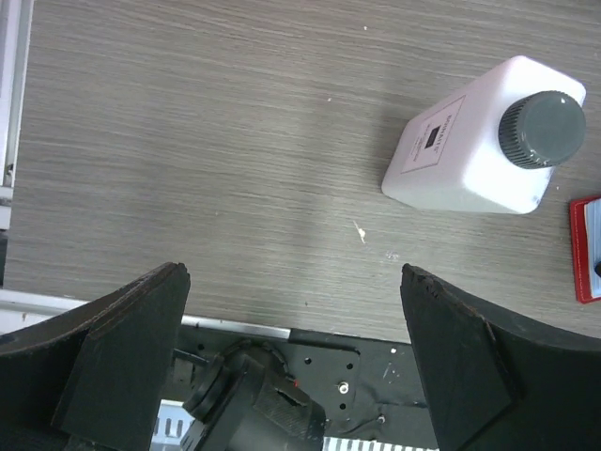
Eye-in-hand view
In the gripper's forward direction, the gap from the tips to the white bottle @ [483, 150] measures 6 centimeters.
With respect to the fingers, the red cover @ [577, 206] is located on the right.
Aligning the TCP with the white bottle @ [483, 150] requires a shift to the right.
